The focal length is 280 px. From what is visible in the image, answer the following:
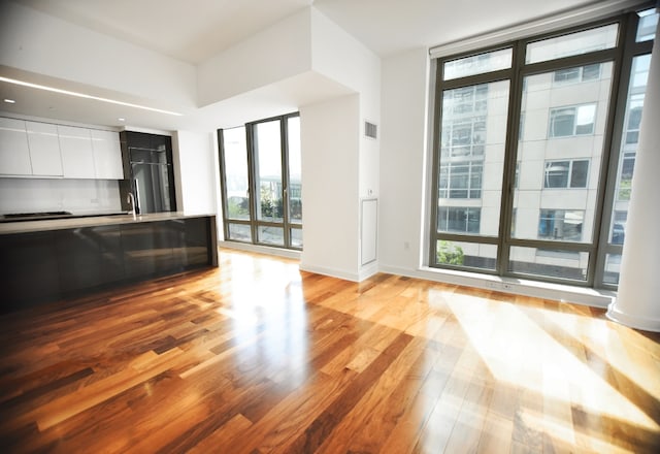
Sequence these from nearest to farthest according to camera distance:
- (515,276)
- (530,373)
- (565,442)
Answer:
(565,442) → (530,373) → (515,276)

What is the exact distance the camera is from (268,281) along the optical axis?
3.94 metres

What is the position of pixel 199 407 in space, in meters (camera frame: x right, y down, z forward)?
(-0.77, 1.06, 1.63)

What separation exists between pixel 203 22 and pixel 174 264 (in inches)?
127

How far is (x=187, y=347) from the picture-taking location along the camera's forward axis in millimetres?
2258

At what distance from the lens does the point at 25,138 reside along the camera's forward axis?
4.36 metres

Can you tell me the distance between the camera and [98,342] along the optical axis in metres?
2.36

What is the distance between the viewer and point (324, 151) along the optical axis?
3994 millimetres

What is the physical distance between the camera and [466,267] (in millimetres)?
3863

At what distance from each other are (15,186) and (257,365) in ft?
17.9

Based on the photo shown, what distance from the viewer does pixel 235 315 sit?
2857 mm

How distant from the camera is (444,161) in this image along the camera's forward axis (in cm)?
388

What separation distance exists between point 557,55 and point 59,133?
7.29m

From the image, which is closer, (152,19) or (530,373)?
(530,373)

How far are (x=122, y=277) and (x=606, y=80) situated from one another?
20.0 ft

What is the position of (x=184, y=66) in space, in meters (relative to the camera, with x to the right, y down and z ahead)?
(-2.12, -2.32, 4.02)

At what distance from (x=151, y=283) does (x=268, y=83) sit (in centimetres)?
313

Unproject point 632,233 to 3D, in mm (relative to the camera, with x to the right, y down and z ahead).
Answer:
(2776, 61, 2543)

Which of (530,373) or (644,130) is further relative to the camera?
(644,130)

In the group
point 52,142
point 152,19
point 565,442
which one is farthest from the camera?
point 52,142

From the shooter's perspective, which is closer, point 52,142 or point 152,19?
point 152,19

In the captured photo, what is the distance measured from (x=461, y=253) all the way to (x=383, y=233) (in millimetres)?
1126

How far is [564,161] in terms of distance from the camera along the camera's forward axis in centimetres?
315
